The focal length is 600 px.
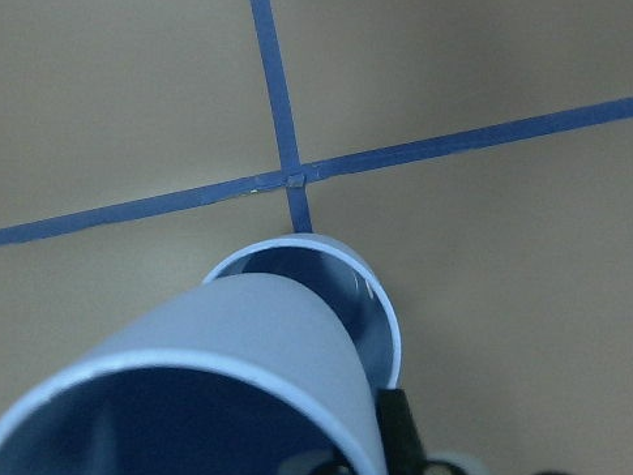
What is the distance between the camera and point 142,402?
187 mm

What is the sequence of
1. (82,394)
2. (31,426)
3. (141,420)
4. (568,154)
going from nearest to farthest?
(31,426)
(82,394)
(141,420)
(568,154)

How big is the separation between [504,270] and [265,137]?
14.0cm

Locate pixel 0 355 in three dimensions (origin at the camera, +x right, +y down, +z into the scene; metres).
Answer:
(-0.174, 0.065, 0.340)

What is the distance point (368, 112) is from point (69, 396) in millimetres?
203

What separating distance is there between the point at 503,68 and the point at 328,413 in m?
0.232

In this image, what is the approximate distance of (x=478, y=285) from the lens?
31.0 centimetres

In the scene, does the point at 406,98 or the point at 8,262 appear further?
the point at 8,262

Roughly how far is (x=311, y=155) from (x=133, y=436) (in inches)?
6.71

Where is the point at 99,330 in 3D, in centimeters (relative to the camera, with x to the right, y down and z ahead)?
(-11.7, 5.0, 33.2)

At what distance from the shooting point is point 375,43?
0.300 m

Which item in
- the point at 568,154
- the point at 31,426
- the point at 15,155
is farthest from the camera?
the point at 15,155

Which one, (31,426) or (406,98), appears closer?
(31,426)

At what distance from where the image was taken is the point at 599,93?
293 millimetres

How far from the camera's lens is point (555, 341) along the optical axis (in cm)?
30.9

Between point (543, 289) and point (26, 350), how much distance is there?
0.279 m

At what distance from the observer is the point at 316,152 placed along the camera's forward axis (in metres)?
0.309

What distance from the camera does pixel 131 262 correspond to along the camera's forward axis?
0.326 m

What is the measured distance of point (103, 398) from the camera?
172 mm

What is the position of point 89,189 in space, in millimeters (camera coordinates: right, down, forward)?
(-121, -25, 323)

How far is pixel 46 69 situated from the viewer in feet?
1.040

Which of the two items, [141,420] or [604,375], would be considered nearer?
[141,420]

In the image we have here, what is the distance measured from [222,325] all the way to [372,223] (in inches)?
7.17
